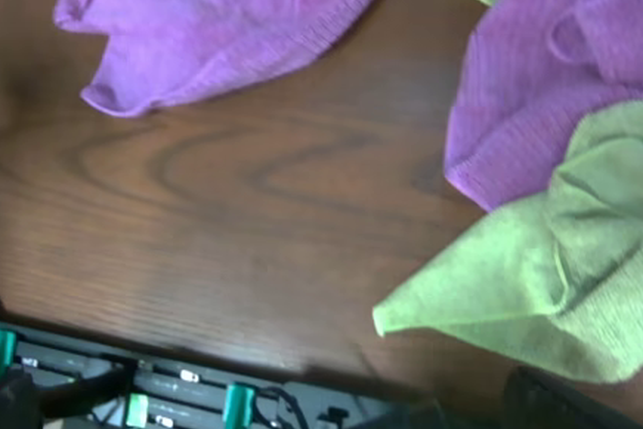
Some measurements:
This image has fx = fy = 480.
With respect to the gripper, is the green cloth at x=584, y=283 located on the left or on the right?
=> Right.
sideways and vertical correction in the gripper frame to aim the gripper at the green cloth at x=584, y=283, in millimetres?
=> Right 210 millimetres, down 92 millimetres.
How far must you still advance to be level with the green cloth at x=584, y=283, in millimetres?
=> About 200 millimetres.
